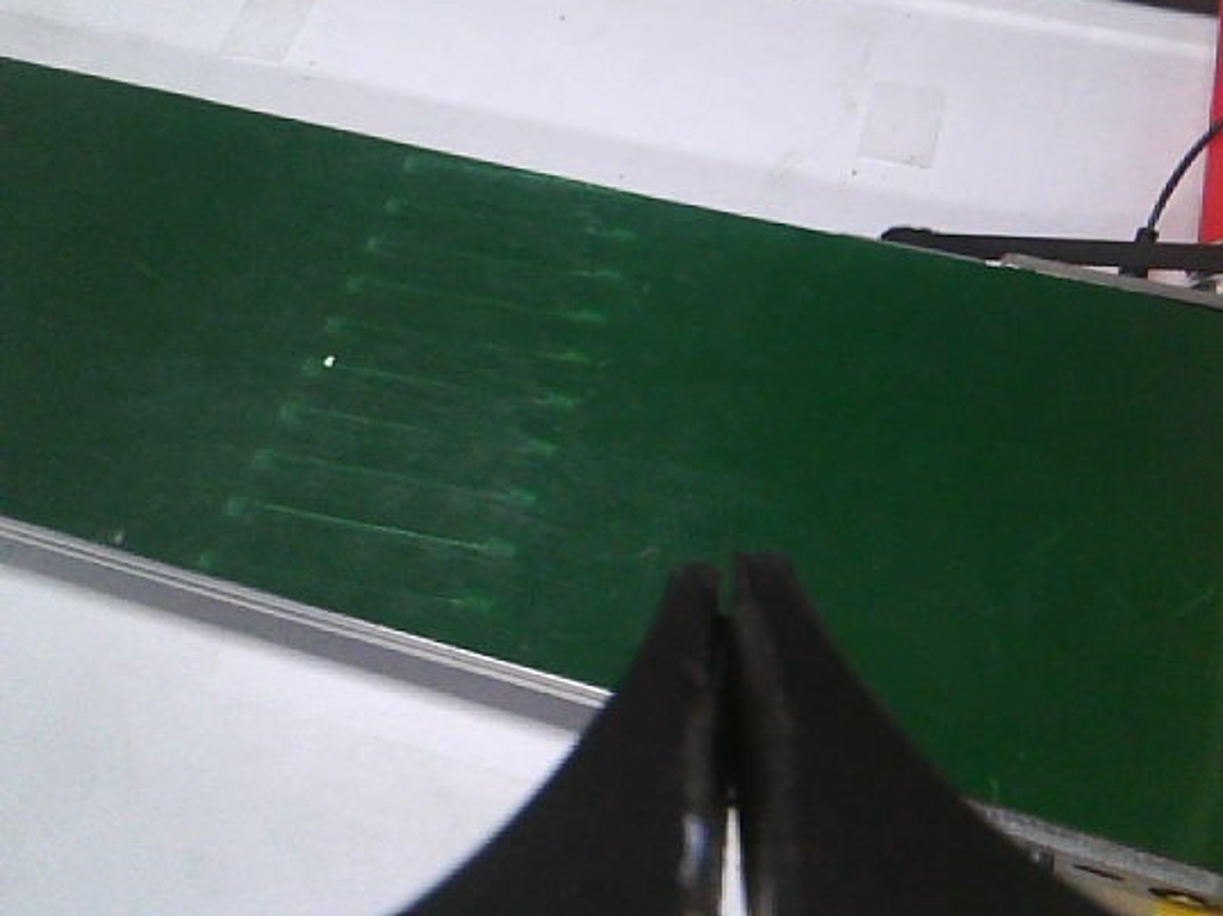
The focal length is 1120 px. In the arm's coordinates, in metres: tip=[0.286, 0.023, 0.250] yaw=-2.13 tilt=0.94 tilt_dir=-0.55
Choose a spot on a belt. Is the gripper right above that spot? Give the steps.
Belt: pixel (686, 347)
Spot straight below the gripper: (767, 883)
Gap right in the image ≈ -0.018 m
Gap up in the image ≈ 0.138 m
Image right, in the arm's axes = (cos(yaw), sin(yaw)) = (cos(-2.13), sin(-2.13)) = (-0.531, -0.848)
Image up, in the arm's axes = (-sin(yaw), cos(yaw)) = (0.848, -0.531)
Move = gap right * image right + gap up * image up = -0.018 * (-0.531, -0.848) + 0.138 * (0.848, -0.531) = (0.127, -0.058) m
Target = tip + move = (0.286, 0.023) + (0.127, -0.058) = (0.413, -0.035) m
Distance to move = sqrt(0.127^2 + (-0.058)^2) = 0.140 m
Lined up (within 0.02 m)? 0.140 >= 0.02, so no
